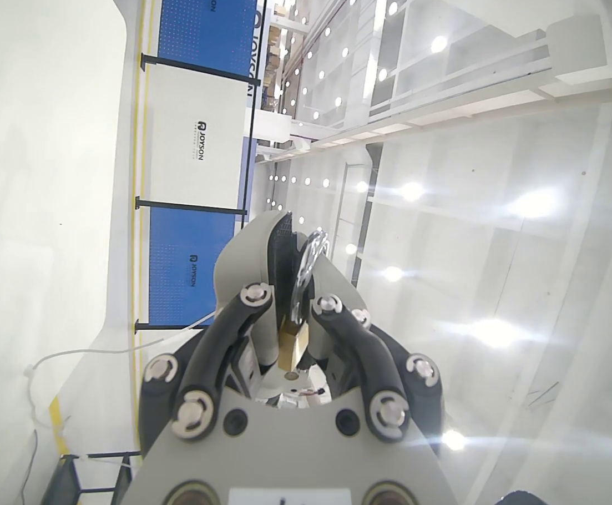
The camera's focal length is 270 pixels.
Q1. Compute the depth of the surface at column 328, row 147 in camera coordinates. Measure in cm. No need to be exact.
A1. Close to 821 cm.

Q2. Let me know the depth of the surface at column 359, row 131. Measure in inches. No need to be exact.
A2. That's 266 in.

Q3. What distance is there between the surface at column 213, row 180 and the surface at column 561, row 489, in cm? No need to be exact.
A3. ~612 cm

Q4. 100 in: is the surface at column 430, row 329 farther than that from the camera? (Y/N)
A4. Y.

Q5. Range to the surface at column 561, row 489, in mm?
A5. About 3392 mm from the camera.

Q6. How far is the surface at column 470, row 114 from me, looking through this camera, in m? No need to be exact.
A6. 4.78 m from the camera.

